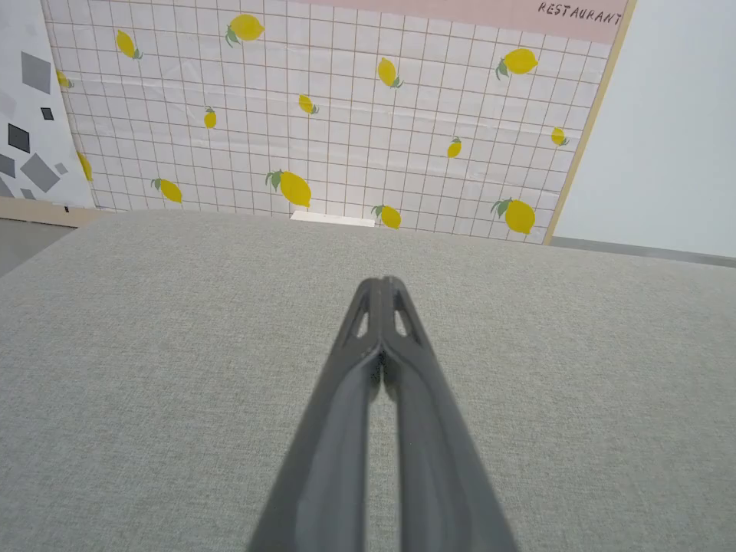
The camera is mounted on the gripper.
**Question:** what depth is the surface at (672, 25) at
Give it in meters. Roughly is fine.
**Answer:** 0.83

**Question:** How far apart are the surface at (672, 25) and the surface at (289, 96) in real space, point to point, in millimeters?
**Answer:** 932

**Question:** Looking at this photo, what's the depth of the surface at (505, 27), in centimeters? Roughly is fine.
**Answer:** 74

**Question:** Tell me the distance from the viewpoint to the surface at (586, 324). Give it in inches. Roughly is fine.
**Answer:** 13

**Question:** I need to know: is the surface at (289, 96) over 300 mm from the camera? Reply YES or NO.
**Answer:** YES.

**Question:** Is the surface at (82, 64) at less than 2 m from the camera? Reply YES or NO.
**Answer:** YES.

